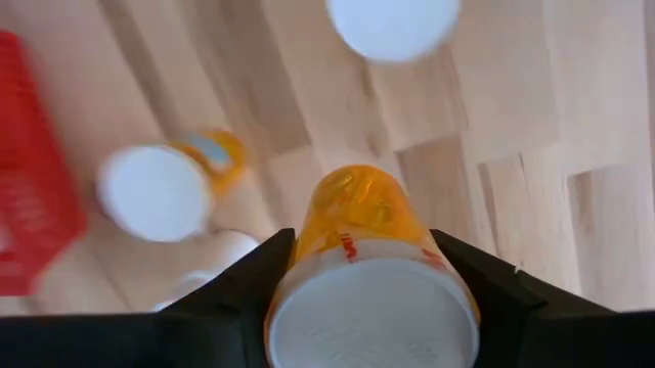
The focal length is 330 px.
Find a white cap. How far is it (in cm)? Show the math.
Position in the image: (392, 30)
Edge pixels: (338, 31), (450, 31)
Apparent size = 450 - 338 = 112 px
Physical size ~ 3.9 cm
Depth = focal length * physical size / apparent size = 330 * 3.9 / 112 = 11.5 cm
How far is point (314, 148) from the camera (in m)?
0.198
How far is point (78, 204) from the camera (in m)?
0.222
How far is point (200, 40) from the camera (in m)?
0.184
